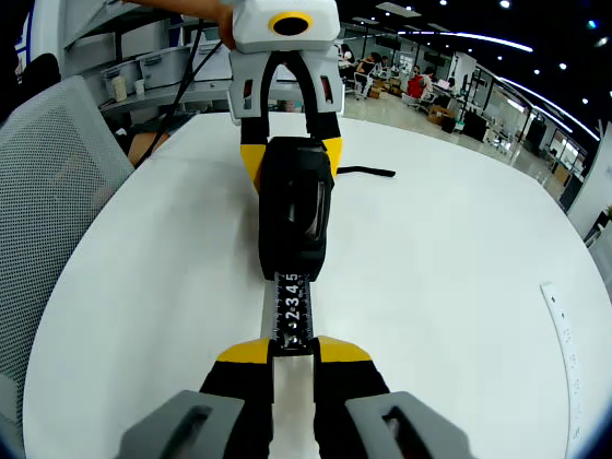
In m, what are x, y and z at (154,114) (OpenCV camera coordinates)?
(-1.204, -0.933, 1.396)

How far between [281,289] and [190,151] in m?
0.272

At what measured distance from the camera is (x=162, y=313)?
134 millimetres

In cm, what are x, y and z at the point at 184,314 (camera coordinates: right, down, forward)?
(-8.4, 5.9, 13.7)

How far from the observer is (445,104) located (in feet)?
11.402

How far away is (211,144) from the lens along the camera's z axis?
12.56 inches

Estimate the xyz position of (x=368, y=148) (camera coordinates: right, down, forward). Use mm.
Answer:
(107, -137, 365)

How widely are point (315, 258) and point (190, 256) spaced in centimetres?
10.4

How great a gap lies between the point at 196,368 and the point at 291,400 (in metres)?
0.061

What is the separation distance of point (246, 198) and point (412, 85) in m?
5.017

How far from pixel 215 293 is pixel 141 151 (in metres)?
0.989

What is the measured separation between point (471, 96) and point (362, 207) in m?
5.454

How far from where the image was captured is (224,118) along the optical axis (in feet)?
1.359

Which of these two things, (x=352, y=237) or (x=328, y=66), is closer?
(x=328, y=66)

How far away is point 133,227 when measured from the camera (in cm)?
18.5

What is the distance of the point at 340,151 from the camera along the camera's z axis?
7.15 inches

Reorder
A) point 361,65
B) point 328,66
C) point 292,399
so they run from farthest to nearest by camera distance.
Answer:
point 361,65, point 328,66, point 292,399

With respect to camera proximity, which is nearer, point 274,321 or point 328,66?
point 274,321

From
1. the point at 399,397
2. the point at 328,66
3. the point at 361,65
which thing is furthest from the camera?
the point at 361,65

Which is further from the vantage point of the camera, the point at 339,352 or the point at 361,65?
the point at 361,65

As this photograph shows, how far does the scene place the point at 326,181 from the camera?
0.133 m

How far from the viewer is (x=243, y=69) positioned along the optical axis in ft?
0.483

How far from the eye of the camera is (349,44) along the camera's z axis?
3.849 metres
